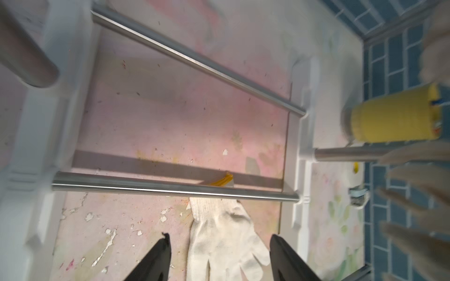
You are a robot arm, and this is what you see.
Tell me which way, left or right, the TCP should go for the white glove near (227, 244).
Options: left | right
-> right
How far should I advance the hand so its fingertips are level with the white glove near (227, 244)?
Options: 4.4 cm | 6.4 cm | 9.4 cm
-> 9.4 cm
